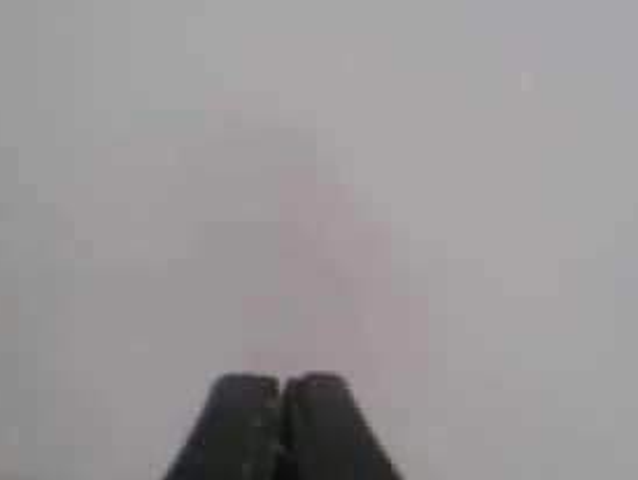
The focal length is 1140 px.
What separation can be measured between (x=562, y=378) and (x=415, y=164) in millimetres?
152

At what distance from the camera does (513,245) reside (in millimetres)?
670

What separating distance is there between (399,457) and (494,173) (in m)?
0.19

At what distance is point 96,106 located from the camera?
694mm

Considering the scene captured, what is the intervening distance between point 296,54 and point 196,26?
0.06 m

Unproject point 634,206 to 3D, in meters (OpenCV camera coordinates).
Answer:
(0.176, -0.019, 0.651)

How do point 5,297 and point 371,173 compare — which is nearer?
point 371,173

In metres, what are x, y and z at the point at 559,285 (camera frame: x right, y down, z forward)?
(0.138, 0.025, 0.671)

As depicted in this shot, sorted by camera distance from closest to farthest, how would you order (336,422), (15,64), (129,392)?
1. (336,422)
2. (15,64)
3. (129,392)

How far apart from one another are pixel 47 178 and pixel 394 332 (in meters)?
0.23

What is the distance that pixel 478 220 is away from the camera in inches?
26.35

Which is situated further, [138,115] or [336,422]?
[138,115]

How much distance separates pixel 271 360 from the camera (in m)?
0.72

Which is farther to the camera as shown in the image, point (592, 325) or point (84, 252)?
point (84, 252)

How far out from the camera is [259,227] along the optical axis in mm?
696

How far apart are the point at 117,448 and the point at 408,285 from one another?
224mm

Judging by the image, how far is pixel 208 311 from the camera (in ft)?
2.35

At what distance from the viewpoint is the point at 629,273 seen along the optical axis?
66.2 centimetres

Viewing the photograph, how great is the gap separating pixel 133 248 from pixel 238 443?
0.62m

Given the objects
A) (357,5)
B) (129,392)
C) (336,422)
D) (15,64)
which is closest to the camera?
(336,422)

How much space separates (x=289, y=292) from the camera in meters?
0.70

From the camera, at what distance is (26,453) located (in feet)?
2.53

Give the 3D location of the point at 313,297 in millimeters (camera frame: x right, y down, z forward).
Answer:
(-4, 34, 702)
